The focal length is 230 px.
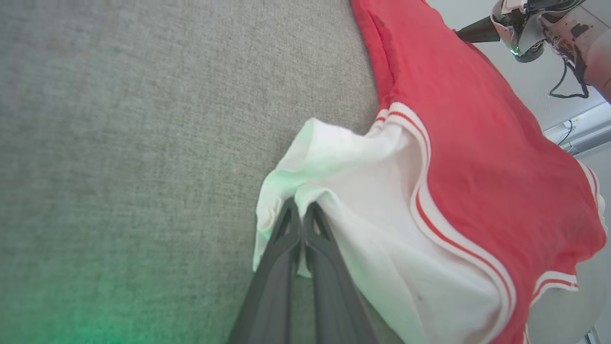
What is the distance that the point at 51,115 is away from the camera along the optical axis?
0.065 metres

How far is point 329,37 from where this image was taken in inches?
5.18

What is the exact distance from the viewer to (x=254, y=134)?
0.305ft

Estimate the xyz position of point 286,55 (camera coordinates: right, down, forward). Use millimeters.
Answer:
(-9, -51, 112)

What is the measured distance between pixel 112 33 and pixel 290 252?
95 millimetres

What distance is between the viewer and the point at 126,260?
6.6 cm

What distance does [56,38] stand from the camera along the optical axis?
0.228ft

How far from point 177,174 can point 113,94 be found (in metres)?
0.032

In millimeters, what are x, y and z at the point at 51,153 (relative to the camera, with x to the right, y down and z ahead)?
(-72, -3, 63)

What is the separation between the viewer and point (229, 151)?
87mm

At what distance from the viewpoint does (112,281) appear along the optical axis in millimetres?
63

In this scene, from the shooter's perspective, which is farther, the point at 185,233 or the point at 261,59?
the point at 261,59

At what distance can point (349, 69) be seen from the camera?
130 mm

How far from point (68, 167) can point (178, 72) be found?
4.5 centimetres

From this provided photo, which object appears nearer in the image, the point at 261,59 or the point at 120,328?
the point at 120,328

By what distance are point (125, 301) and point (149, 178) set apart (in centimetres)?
3.5

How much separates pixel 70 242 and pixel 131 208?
0.055ft

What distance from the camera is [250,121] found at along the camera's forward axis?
3.68 inches

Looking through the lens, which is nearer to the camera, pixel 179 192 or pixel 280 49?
pixel 179 192

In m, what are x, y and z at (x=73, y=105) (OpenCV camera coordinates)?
(-0.070, -0.017, 0.068)
